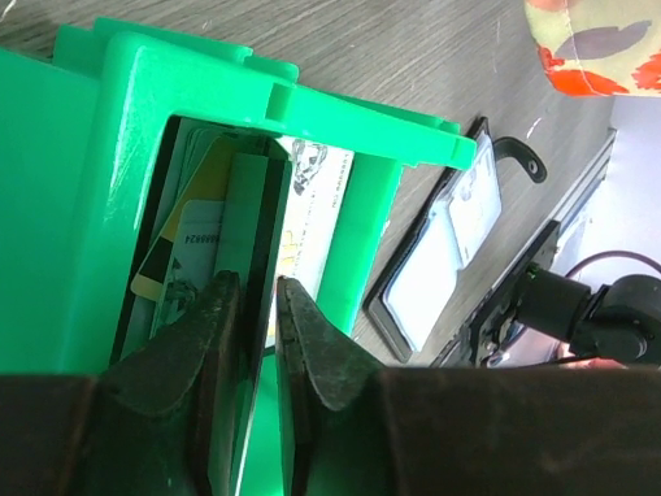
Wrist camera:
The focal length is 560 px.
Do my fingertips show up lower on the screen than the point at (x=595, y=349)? No.
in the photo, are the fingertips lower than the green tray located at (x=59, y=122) Yes.
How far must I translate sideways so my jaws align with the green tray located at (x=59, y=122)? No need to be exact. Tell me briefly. Something like 35 mm to the left.
